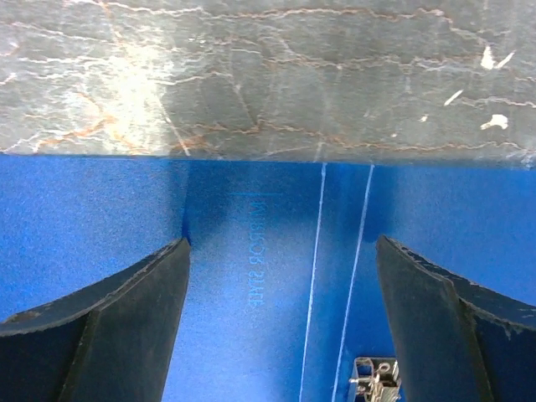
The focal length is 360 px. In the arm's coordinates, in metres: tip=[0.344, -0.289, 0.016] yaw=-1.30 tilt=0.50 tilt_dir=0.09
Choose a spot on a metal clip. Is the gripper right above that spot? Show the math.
Metal clip: at (376, 381)
Going straight down, the gripper lands at: (281, 239)
Error right in the picture ≈ 0.049 m
Error up in the picture ≈ -0.085 m
Picture right, in the arm's axes = (cos(yaw), sin(yaw)) = (cos(-1.30), sin(-1.30)) = (0.267, -0.964)
Picture up, in the arm's axes = (-sin(yaw), cos(yaw)) = (0.964, 0.267)
Move = error right × picture right + error up × picture up = 0.049 × (0.267, -0.964) + (-0.085) × (0.964, 0.267) = (-0.069, -0.070) m
New position = tip + move = (0.344, -0.289) + (-0.069, -0.070) = (0.275, -0.359) m
Length of the move = √((-0.069)² + (-0.070)²) = 0.098 m
Lined up (within 0.02 m)? 0.098 ≥ 0.02, so no
